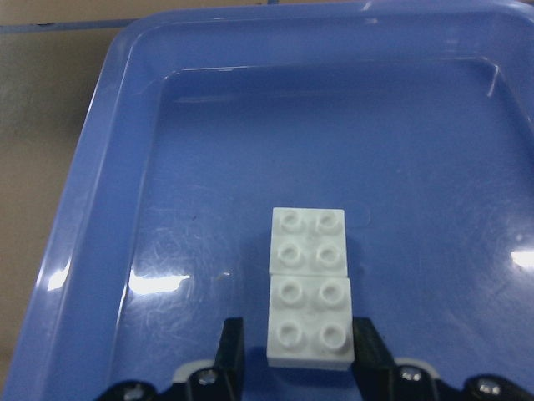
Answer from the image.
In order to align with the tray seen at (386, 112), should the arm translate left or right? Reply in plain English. In this image, the tray seen at (386, 112) sits on the gripper's right.
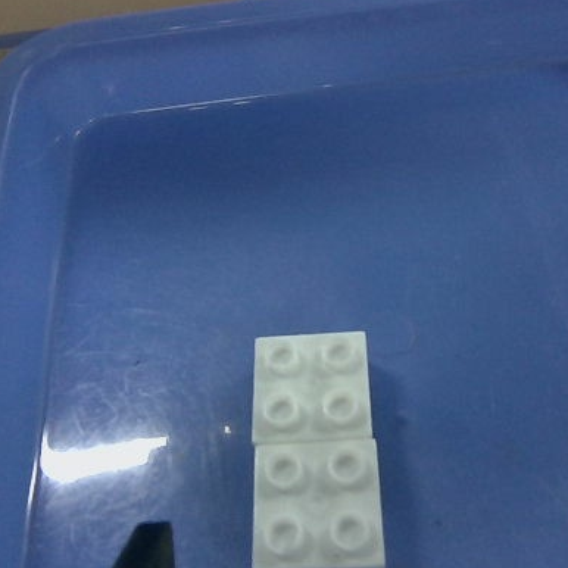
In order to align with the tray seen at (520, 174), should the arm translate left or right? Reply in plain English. In this image, the tray seen at (520, 174) sits on the gripper's right.
